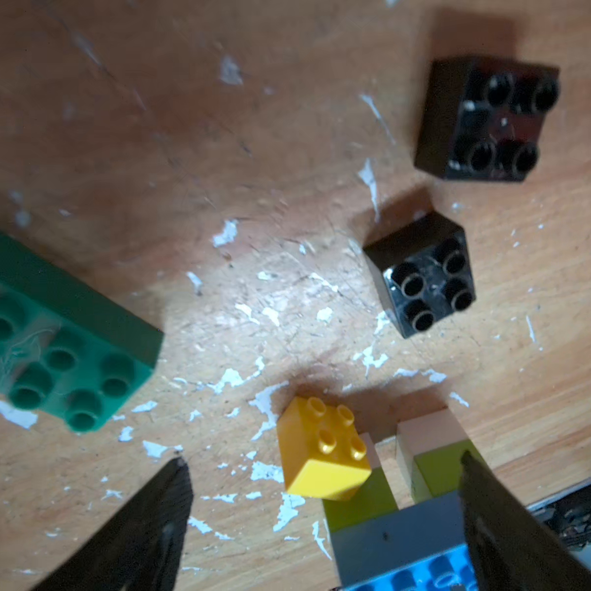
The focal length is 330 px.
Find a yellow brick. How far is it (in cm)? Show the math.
Pixel: (326, 466)
Endpoints: (281, 455), (363, 441)
Span in the image = sqrt((363 - 281)^2 + (455 - 441)^2) = 83 px
Physical span: about 3.5 cm
Distance from the camera = focal length * physical span / span in the image = 330 * 3.5 / 83 = 13.9 cm
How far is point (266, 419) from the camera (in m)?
0.155
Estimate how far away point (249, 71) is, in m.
0.094
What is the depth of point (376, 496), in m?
0.150
